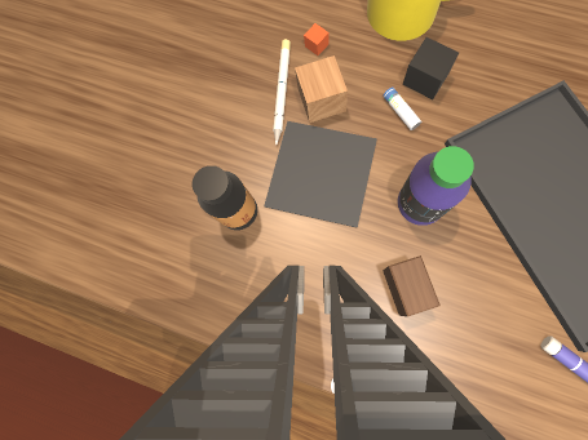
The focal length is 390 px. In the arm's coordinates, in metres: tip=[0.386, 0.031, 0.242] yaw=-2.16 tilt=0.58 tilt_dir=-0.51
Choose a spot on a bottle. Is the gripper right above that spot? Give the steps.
Bottle: at (224, 198)
Where the gripper would land: (326, 295)
Error right in the image ~ -0.084 m
Error up in the image ~ 0.077 m
Image right, in the arm's axes = (cos(yaw), sin(yaw)) = (cos(-2.16), sin(-2.16)) = (-0.556, -0.831)
Image up, in the arm's axes = (-sin(yaw), cos(yaw)) = (0.831, -0.556)
Move = error right * image right + error up * image up = -0.084 * (-0.556, -0.831) + 0.077 * (0.831, -0.556) = (0.111, 0.027) m
Goal = tip + move = (0.386, 0.031) + (0.111, 0.027) = (0.497, 0.058) m
Distance to move = sqrt(0.111**2 + 0.027**2) = 0.114 m
Lined up (within 0.02 m)? 0.114 >= 0.02, so no
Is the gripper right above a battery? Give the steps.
Battery: at (402, 109)
Where the gripper would land: (326, 295)
Error right in the image ~ 0.081 m
Error up in the image ~ 0.195 m
Image right, in the arm's axes = (cos(yaw), sin(yaw)) = (cos(-2.16), sin(-2.16)) = (-0.556, -0.831)
Image up, in the arm's axes = (-sin(yaw), cos(yaw)) = (0.831, -0.556)
Move = error right * image right + error up * image up = 0.081 * (-0.556, -0.831) + 0.195 * (0.831, -0.556) = (0.117, -0.176) m
Goal = tip + move = (0.386, 0.031) + (0.117, -0.176) = (0.503, -0.145) m
Distance to move = sqrt(0.117**2 + (-0.176)**2) = 0.211 m
Lined up (within 0.02 m)? 0.211 >= 0.02, so no
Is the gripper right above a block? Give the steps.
Block: at (411, 287)
Where the gripper would land: (326, 295)
Error right in the image ~ 0.075 m
Error up in the image ~ 0.007 m
Image right, in the arm's axes = (cos(yaw), sin(yaw)) = (cos(-2.16), sin(-2.16)) = (-0.556, -0.831)
Image up, in the arm's axes = (-sin(yaw), cos(yaw)) = (0.831, -0.556)
Move = error right * image right + error up * image up = 0.075 * (-0.556, -0.831) + 0.007 * (0.831, -0.556) = (-0.036, -0.066) m
Goal = tip + move = (0.386, 0.031) + (-0.036, -0.066) = (0.350, -0.035) m
Distance to move = sqrt((-0.036)**2 + (-0.066)**2) = 0.075 m
Lined up (within 0.02 m)? 0.075 >= 0.02, so no
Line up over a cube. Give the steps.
Cube: at (429, 67)
Where the gripper would land: (326, 295)
Error right in the image ~ 0.105 m
Error up in the image ~ 0.228 m
Image right, in the arm's axes = (cos(yaw), sin(yaw)) = (cos(-2.16), sin(-2.16)) = (-0.556, -0.831)
Image up, in the arm's axes = (-sin(yaw), cos(yaw)) = (0.831, -0.556)
Move = error right * image right + error up * image up = 0.105 * (-0.556, -0.831) + 0.228 * (0.831, -0.556) = (0.131, -0.214) m
Goal = tip + move = (0.386, 0.031) + (0.131, -0.214) = (0.517, -0.183) m
Distance to move = sqrt(0.131**2 + (-0.214)**2) = 0.251 m
Lined up to begin with (within 0.02 m)? 0.251 >= 0.02, so no
